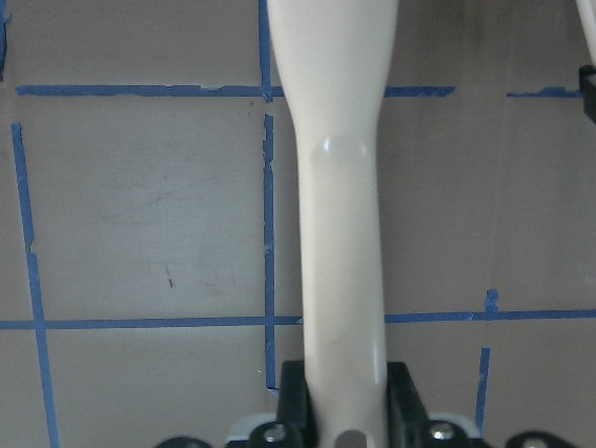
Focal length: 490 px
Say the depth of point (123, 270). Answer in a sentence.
Looking through the camera, point (123, 270) is about 505 millimetres away.
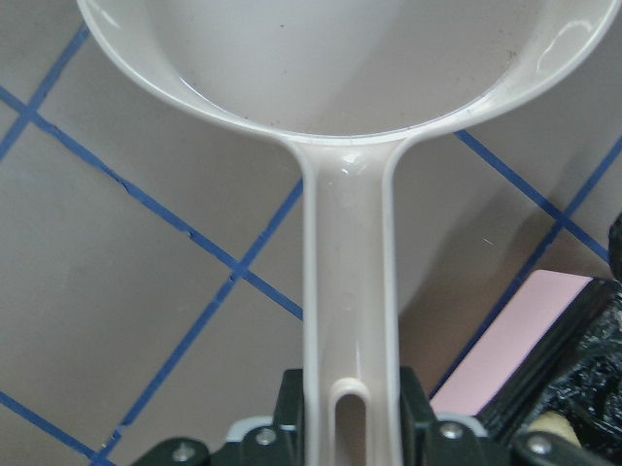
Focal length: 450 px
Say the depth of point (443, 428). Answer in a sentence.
Looking through the camera, point (443, 428) is about 113 millimetres away.
